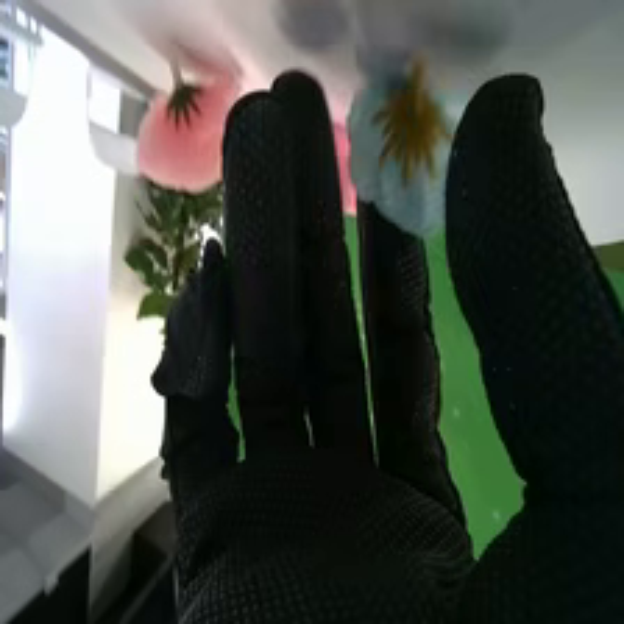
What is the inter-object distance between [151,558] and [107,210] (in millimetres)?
1924

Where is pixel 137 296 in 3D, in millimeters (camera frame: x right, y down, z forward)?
(-1694, -70, 2994)

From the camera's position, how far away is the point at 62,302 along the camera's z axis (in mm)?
2822

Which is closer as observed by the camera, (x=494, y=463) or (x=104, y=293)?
(x=494, y=463)

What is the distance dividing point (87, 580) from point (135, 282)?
1535 mm

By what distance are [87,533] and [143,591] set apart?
60.5 cm

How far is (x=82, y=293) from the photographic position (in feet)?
9.13

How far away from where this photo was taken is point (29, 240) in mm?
2860

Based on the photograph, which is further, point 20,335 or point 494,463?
point 20,335

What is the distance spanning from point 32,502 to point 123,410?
2.931 ft

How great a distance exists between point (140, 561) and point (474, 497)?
3.25m

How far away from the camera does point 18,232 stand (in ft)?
9.45

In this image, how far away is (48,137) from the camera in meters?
2.76

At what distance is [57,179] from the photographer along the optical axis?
276.7cm

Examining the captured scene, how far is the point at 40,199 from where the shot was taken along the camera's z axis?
9.230 feet

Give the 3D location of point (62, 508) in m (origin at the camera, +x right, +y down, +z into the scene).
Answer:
(-2.352, 1.042, 2.906)

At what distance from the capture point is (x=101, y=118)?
263.4 centimetres

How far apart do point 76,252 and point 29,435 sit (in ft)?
3.76

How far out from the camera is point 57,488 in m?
2.92

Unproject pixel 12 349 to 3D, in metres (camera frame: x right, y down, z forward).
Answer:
(-2.863, 0.212, 2.956)
